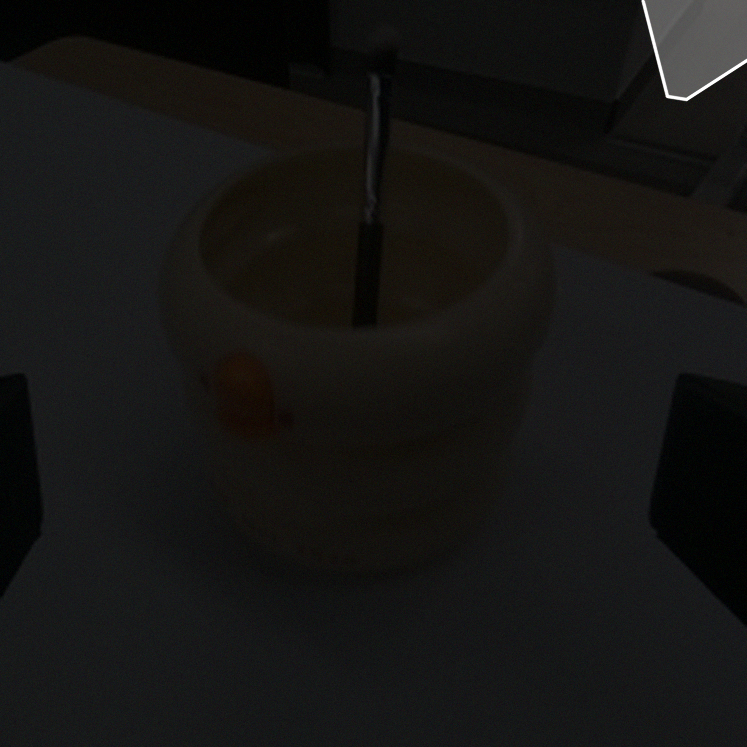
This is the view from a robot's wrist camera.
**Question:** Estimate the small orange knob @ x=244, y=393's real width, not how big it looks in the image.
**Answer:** 0.012 m

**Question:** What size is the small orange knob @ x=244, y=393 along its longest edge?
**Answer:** 0.019 m

